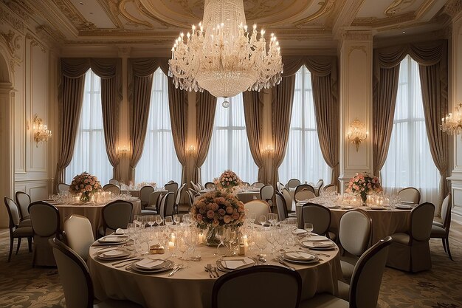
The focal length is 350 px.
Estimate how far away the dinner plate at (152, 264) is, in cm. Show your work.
Edge pixels: (130, 266), (173, 266)
Real size ~ 30.4 cm
Size in pixels = 173 - 130 = 43 px
Depth = focal length * real size / size in pixels = 350 * 30.4 / 43 = 247.4 cm
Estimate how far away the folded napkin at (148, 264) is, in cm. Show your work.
Edge pixels: (135, 263), (163, 263)
Real size ~ 19.7 cm
Size in pixels = 163 - 135 = 28 px
Depth = focal length * real size / size in pixels = 350 * 19.7 / 28 = 246.2 cm
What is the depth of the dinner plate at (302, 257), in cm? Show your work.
Edge pixels: (280, 255), (319, 258)
Real size ~ 29.2 cm
Size in pixels = sqrt((319 - 280)**2 + (258 - 255)**2) = 39 px
Depth = focal length * real size / size in pixels = 350 * 29.2 / 39 = 262.1 cm
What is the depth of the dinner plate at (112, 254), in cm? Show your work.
Edge pixels: (96, 256), (131, 252)
Real size ~ 27.6 cm
Size in pixels = sqrt((131 - 96)**2 + (256 - 252)**2) = 35 px
Depth = focal length * real size / size in pixels = 350 * 27.6 / 35 = 276.0 cm
